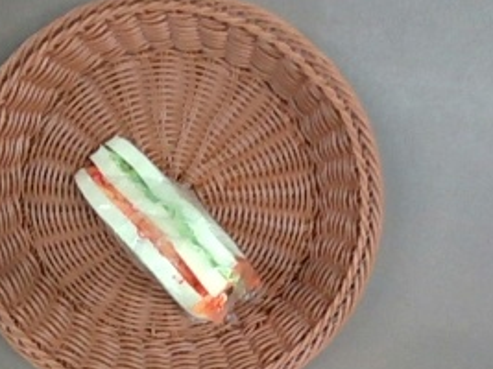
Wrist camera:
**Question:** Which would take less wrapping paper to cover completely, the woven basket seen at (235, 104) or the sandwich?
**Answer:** the sandwich

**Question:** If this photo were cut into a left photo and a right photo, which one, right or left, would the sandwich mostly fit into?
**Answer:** left

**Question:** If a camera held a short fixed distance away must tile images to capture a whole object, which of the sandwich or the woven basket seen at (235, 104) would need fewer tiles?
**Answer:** the sandwich

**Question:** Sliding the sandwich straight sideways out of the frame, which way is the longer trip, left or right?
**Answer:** right

